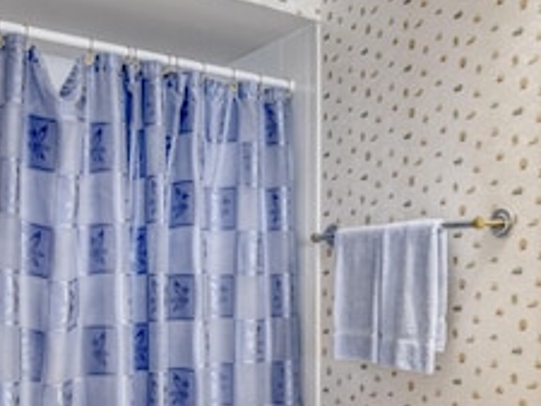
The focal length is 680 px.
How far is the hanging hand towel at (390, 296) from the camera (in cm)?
172.2
